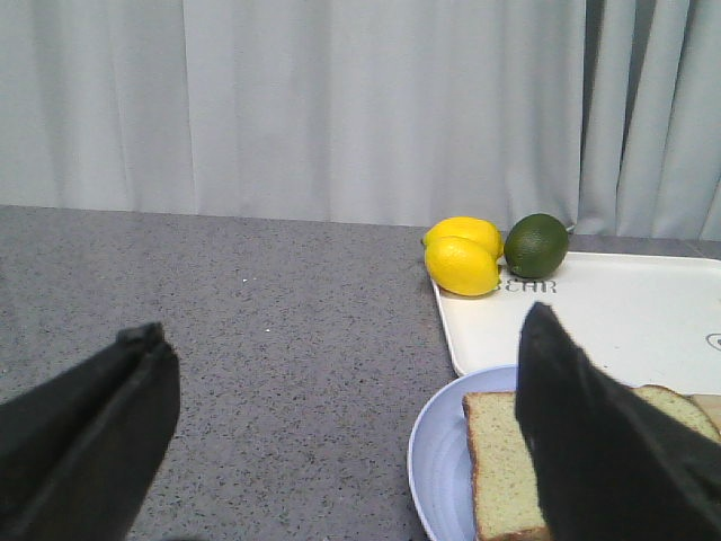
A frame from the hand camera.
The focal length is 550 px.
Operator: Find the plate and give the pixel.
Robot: (439, 452)
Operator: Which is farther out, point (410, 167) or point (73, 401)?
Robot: It's point (410, 167).
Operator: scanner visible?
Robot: no
